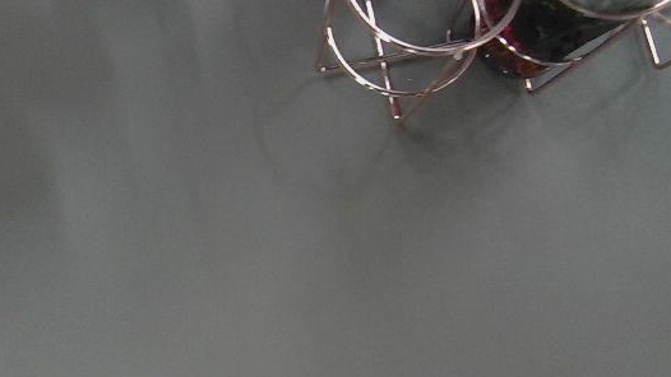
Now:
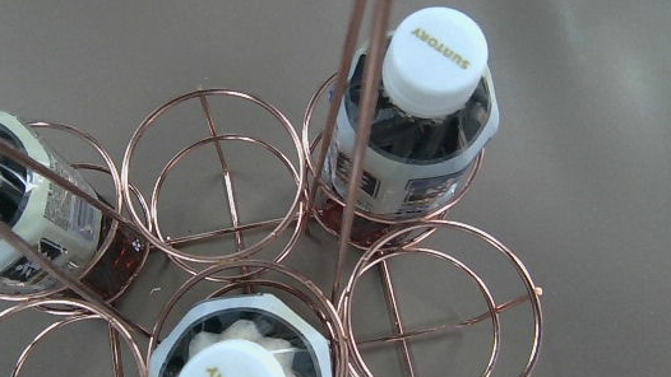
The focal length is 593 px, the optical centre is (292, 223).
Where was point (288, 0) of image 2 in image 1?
out of view
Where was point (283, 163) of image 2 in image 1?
out of view
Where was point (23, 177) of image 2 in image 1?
out of view
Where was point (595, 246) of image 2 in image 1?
out of view
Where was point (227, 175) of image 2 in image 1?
out of view
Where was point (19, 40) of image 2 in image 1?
out of view
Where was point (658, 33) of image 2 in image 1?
out of view
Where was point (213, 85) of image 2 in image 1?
out of view
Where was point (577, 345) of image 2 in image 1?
out of view
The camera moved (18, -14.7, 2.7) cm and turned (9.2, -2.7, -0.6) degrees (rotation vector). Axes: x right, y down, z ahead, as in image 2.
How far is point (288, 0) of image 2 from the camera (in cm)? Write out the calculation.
Match in image 1: out of view, so can't triangulate
Estimated depth ≈ 43.7 cm
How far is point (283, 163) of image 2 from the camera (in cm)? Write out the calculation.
Match in image 1: out of view, so can't triangulate
Estimated depth ≈ 40.6 cm
